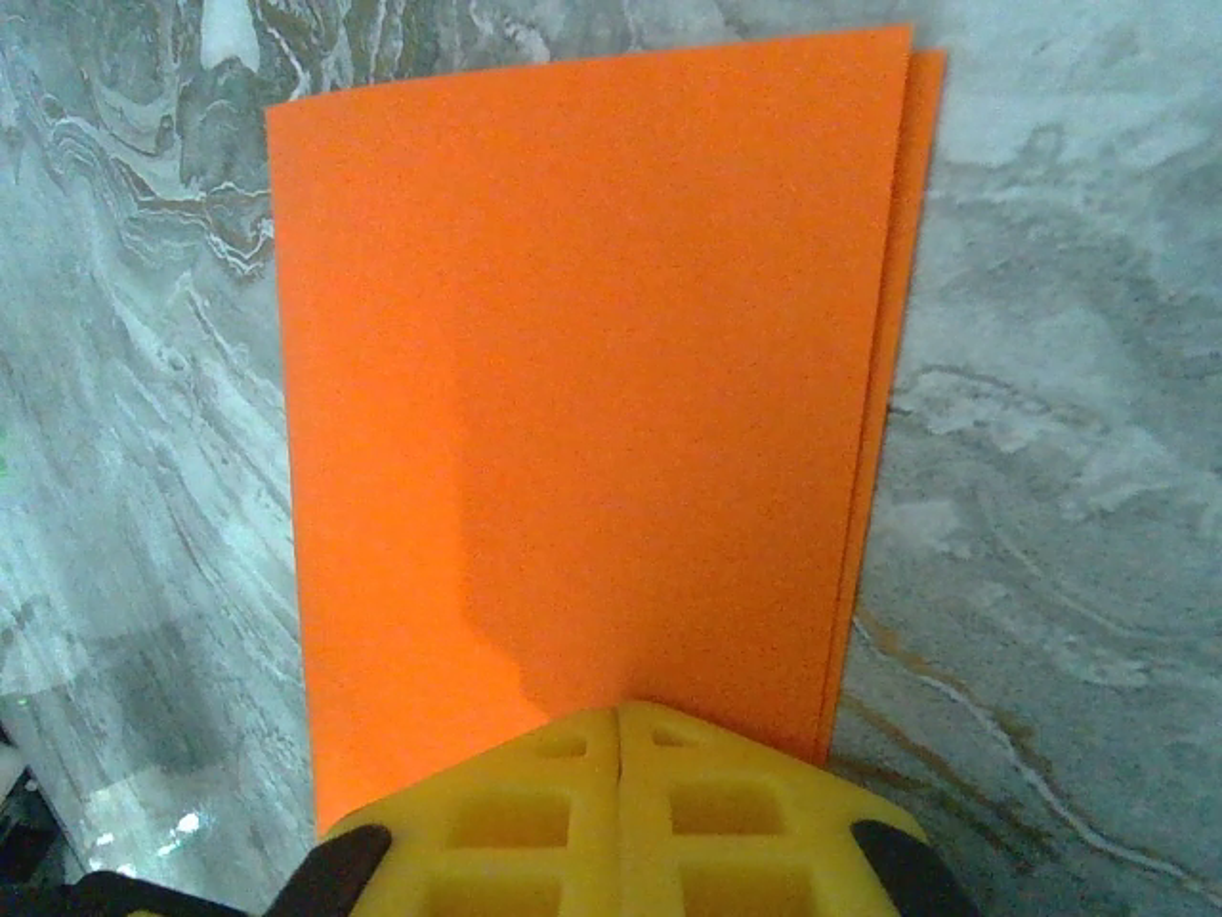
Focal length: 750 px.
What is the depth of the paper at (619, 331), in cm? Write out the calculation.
Real size ≈ 7.3 cm
Edge pixels: (596, 60), (652, 698)
Size in pixels = √((652 - 596)² + (698 - 60)²) = 640 px
Distance from the camera = focal length × real size / size in pixels = 750 × 7.3 / 640 = 8.6 cm
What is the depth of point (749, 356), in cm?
7.4
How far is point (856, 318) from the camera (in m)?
0.067
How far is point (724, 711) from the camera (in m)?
0.084
